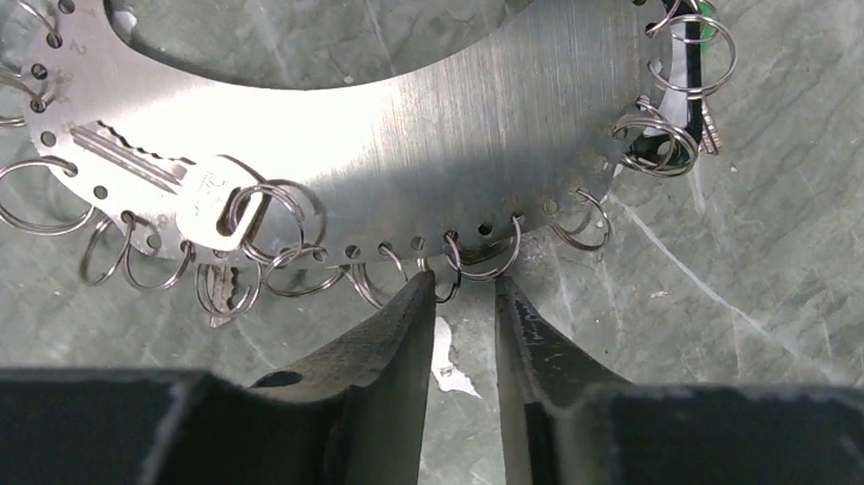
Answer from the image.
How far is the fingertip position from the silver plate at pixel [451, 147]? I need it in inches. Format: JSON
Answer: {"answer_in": 1.5}
